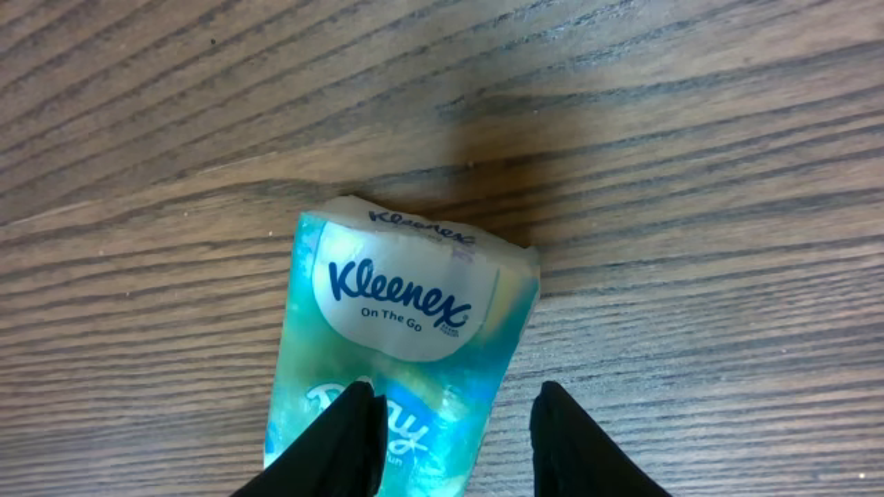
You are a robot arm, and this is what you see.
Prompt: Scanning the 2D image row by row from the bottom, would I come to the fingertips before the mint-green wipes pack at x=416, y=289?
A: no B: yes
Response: B

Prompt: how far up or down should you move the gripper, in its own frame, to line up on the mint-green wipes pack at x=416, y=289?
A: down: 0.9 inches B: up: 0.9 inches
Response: B

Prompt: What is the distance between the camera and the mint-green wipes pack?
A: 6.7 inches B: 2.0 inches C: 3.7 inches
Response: C

